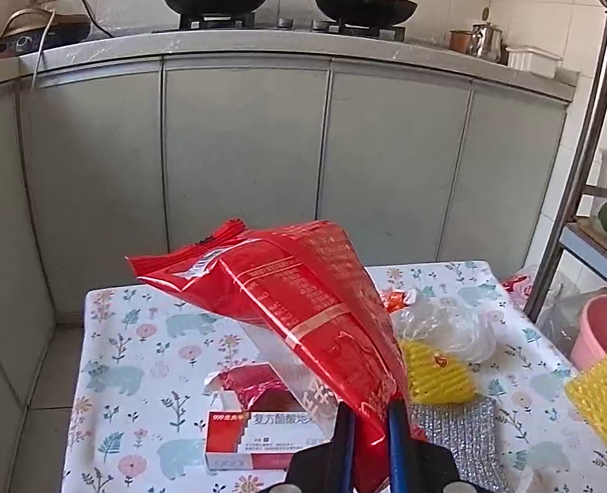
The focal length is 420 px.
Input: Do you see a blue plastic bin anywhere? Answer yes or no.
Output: No
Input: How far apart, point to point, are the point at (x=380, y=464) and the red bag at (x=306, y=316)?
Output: 4.8cm
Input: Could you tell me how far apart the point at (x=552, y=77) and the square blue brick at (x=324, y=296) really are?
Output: The camera can't see the square blue brick from here.
